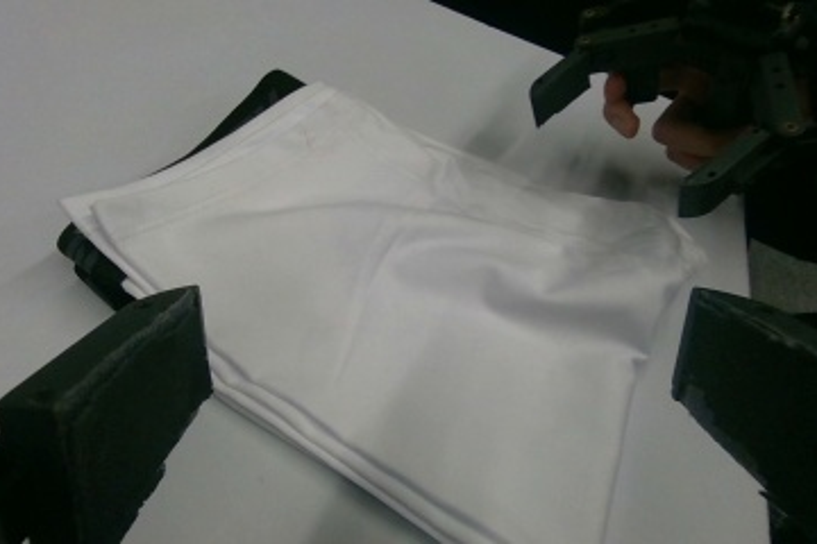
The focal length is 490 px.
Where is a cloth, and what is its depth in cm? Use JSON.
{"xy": [393, 307], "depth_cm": 21.0}
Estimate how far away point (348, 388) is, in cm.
18.3
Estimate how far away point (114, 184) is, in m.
0.231
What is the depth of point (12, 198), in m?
0.213
